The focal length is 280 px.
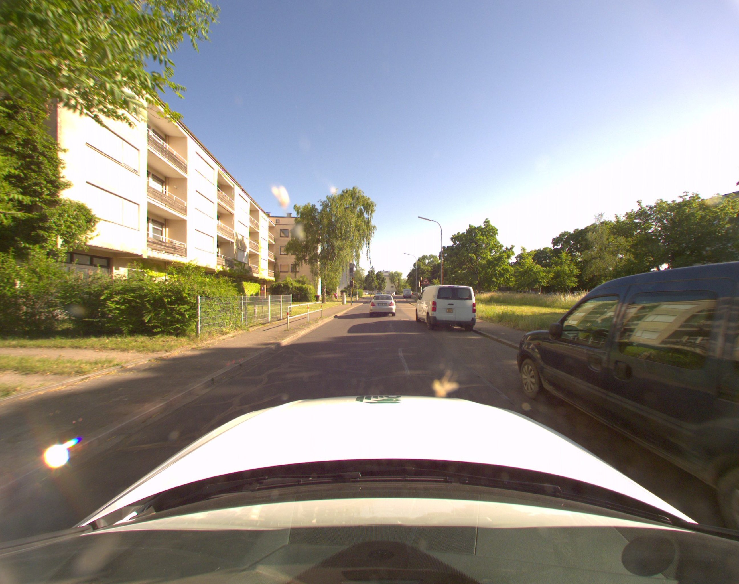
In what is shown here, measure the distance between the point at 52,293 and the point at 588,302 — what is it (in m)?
12.0

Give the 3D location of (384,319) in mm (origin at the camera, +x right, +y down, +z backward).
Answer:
(570, 1639, -15996)

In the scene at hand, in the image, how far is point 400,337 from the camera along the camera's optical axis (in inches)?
373

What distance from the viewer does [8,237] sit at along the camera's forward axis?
9.74m

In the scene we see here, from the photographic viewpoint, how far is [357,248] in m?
31.2

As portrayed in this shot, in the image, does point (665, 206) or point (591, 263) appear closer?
point (665, 206)

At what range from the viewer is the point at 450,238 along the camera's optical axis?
48.1 meters

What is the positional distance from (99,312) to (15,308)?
215 centimetres

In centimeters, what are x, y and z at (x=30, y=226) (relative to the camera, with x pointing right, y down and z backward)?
(-1219, -221, -979)

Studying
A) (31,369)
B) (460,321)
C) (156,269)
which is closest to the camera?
(31,369)

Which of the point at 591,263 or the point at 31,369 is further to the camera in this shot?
the point at 591,263

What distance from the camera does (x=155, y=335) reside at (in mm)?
7742

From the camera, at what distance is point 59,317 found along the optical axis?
27.4 feet

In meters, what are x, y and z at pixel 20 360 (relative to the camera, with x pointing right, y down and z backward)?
(-6.91, 1.35, -5.39)

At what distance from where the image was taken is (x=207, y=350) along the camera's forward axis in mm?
7164

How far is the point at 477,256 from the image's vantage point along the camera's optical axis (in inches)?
1787

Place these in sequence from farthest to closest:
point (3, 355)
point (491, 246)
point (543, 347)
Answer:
point (491, 246) → point (3, 355) → point (543, 347)

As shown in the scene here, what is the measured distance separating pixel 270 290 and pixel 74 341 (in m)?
30.6

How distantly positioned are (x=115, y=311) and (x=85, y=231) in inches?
246

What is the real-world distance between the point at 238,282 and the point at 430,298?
1085 inches

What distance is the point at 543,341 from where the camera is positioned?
3.68 meters

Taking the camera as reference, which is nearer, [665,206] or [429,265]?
[665,206]

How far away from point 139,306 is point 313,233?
69.6 feet
